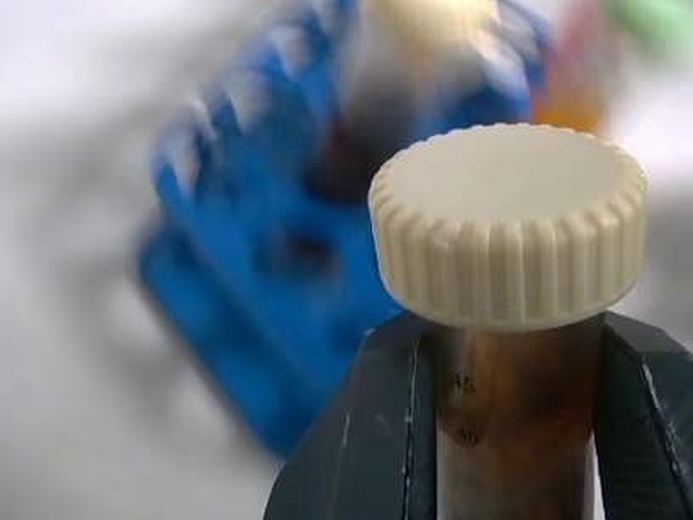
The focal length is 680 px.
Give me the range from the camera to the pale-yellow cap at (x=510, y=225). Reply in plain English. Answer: Maybe 70 millimeters.
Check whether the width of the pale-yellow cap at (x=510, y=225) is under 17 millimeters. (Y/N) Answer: N
